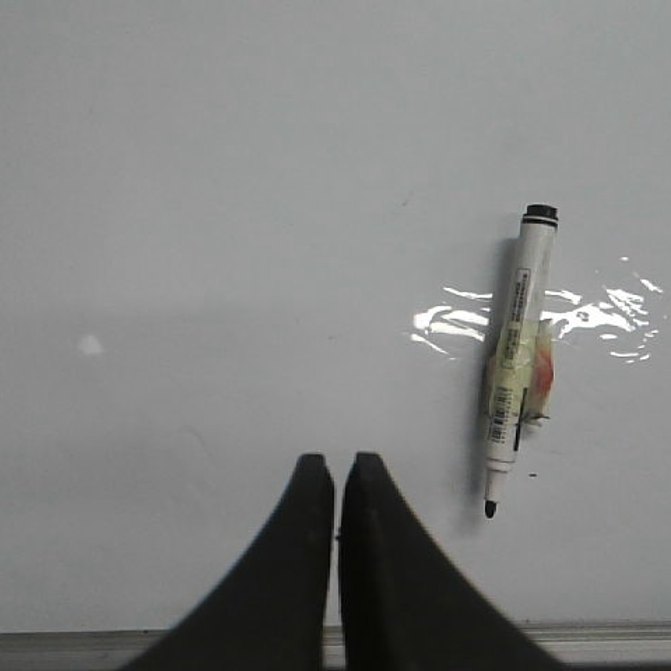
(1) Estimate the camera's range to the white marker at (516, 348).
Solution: Around 0.294 m.
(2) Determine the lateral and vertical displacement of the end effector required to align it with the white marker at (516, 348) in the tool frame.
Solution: 0.078 m to the right and 0.048 m down.
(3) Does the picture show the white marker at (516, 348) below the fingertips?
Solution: No.
